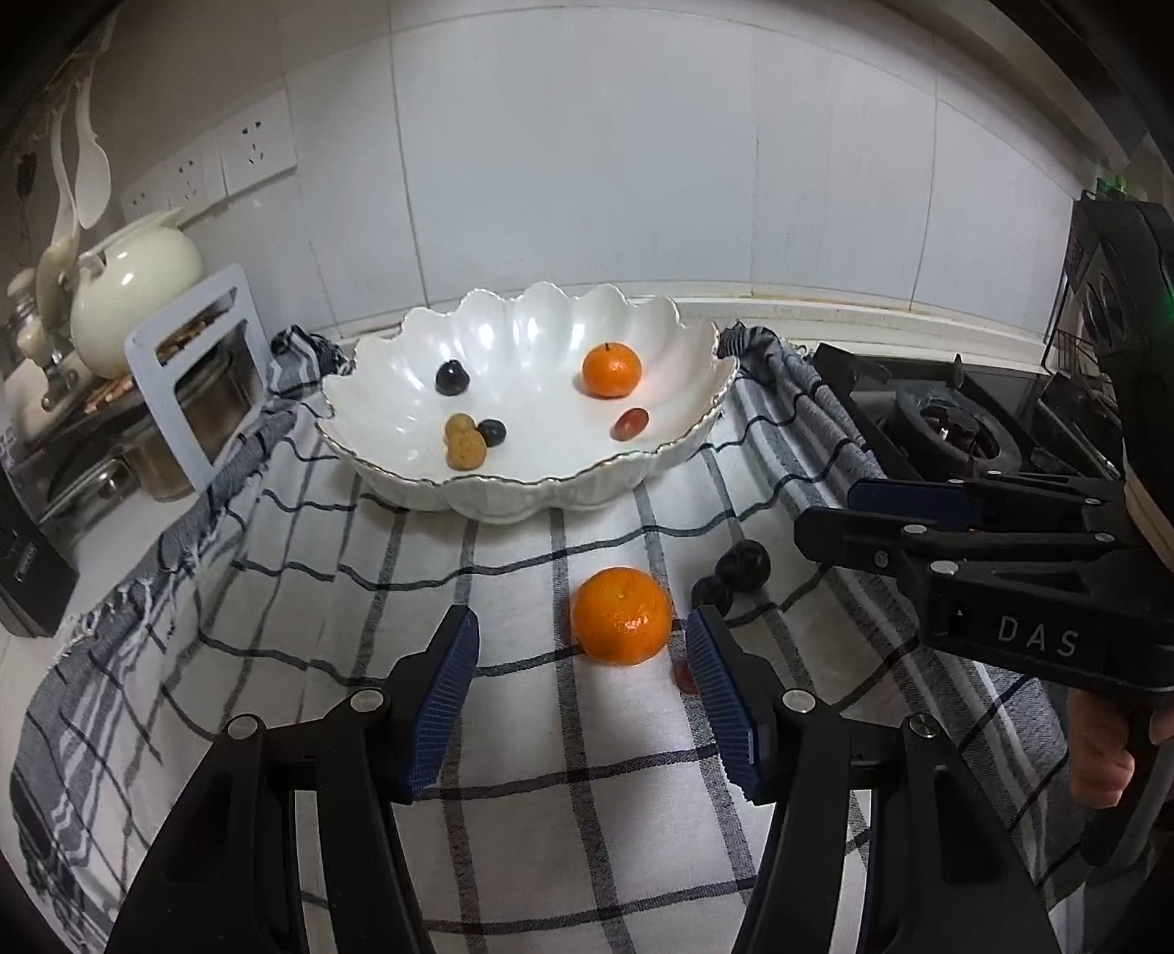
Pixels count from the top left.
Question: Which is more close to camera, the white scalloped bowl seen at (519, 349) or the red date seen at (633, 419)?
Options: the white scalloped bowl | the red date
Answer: the red date

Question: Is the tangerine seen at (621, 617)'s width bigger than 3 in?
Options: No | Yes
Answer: No

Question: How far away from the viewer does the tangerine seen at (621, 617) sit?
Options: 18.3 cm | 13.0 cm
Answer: 18.3 cm

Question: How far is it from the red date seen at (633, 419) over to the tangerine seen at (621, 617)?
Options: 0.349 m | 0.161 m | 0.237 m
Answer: 0.161 m

